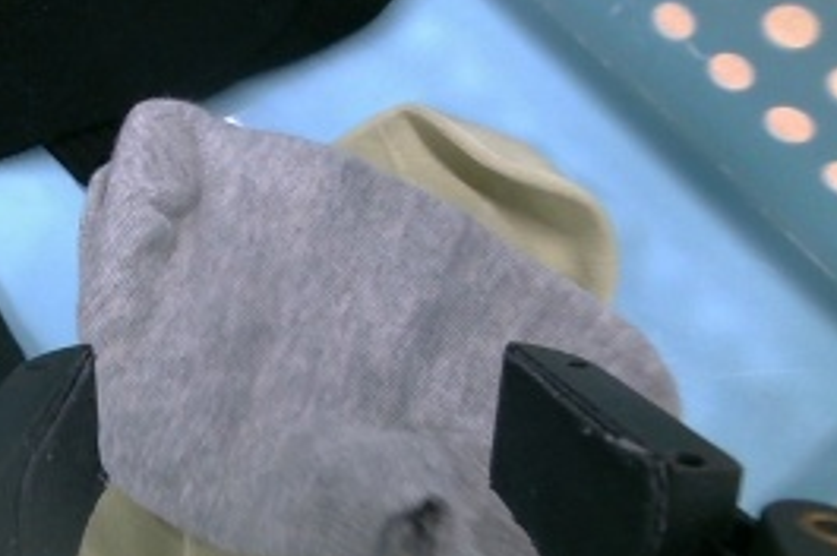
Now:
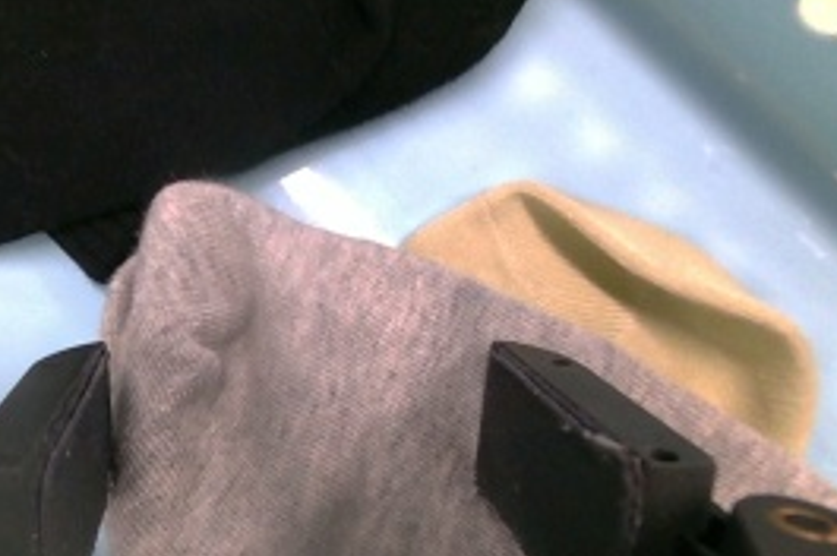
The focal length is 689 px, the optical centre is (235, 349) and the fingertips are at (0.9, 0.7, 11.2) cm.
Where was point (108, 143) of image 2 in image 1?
[92, 74]
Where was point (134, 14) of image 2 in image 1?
out of view
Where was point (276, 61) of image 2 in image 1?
[218, 10]
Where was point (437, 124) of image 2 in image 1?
[346, 64]
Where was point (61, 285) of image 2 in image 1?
[54, 189]
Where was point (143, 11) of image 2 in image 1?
out of view
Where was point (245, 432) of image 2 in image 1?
[189, 278]
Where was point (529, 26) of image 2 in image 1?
out of view
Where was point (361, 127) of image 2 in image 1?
[288, 66]
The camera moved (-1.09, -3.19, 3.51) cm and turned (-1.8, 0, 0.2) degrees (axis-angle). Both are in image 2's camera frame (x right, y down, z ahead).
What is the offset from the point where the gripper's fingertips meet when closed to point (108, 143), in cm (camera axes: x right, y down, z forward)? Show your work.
In image 1: (92, 74)
Lens distortion: small
Corrected for the turn = (92, 74) rotated by (1.8, 0, -0.2) degrees = (89, 49)
Parallax in y = 49 − 143 = -94 px
Pixels from centre = 49 − 349 = -300 px
Depth = (focal length × move down − pixels from centre × move ahead) ÷ parallax = (689 × (-3.19) − (-300) × 3.51) ÷ (-94) = (-2197.91 − (-1053)) ÷ (-94) = -1144.91 ÷ (-94) = 12.2 cm
Right of the camera = (x − centre x) × depth ÷ focal length = (108 − 235) × 12.2 ÷ 689 = -2.2 cm
Down from the camera = (y − centre y) × depth ÷ focal length = (143 − 349) × 12.2 ÷ 689 = -3.6 cm
From the fingertips = (right, down, depth) − fingertips = (-2.2, -3.6, 12.2) − (0.9, 0.7, 11.2) = (-3.1, -4.3, 1.0) cm
Would closing now pinch that exact spot? no
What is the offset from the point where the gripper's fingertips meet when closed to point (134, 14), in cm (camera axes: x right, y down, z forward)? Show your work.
In image 1: out of view, so can't triangulate
Estimated depth ≈ 12.1 cm
Right of the camera = (x − centre x) × depth ÷ focal length = (134 − 235) × 12.1 ÷ 689 = -1.8 cm
Down from the camera = (y − centre y) × depth ÷ focal length = (14 − 349) × 12.1 ÷ 689 = -5.9 cm
From the fingertips = (right, down, depth) − fingertips = (-1.8, -5.9, 12.1) − (0.9, 0.7, 11.2) = (-2.7, -6.6, 0.9) cm
Would closing now pinch that exact spot? no
